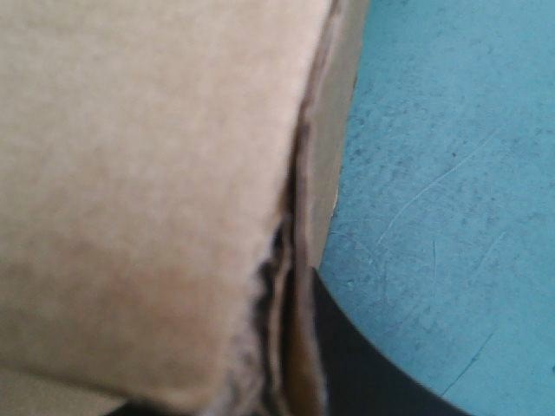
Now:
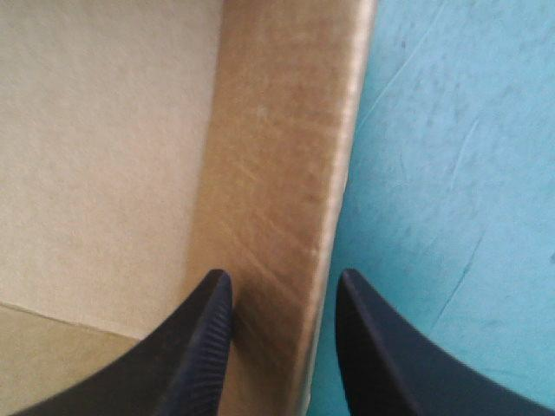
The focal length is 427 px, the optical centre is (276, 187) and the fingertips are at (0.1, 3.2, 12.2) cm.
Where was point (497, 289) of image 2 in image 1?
[499, 385]
